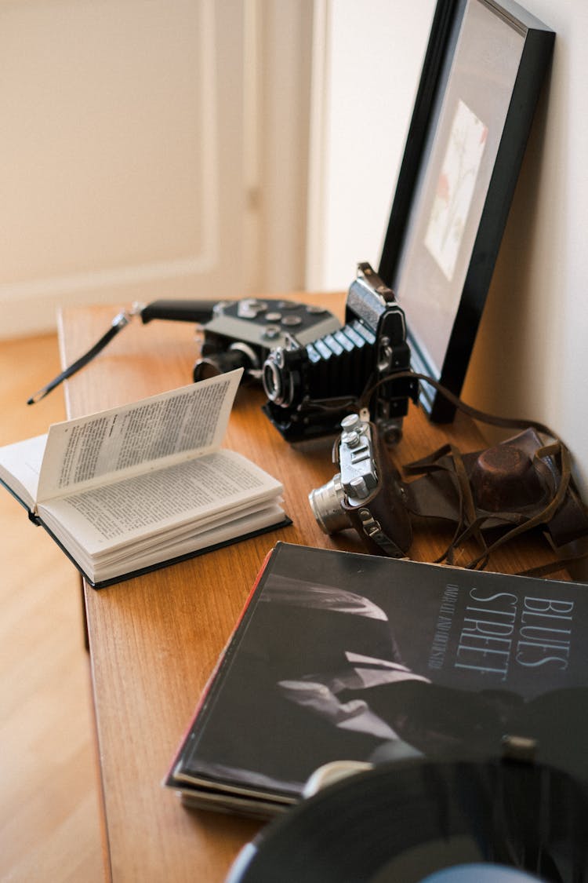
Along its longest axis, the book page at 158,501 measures 16 cm.
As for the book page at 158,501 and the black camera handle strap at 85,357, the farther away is the black camera handle strap.
